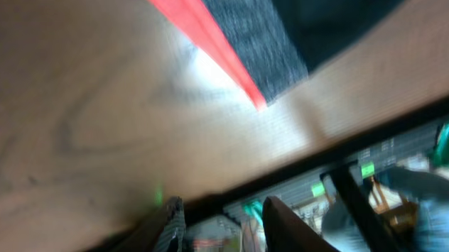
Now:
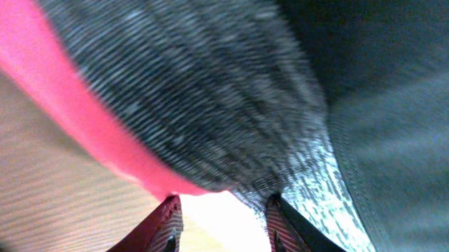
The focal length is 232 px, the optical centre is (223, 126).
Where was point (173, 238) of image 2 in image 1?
on the gripper
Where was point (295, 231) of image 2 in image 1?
on the gripper
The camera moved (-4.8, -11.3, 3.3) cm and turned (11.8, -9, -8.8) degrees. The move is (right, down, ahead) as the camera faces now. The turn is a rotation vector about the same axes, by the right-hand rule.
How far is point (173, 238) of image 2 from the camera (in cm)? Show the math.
Same point in image 1: it moves with the camera, so can't triangulate
Estimated depth ≈ 8.4 cm
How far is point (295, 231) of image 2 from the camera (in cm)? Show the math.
Same point in image 1: it moves with the camera, so can't triangulate
Estimated depth ≈ 6.3 cm
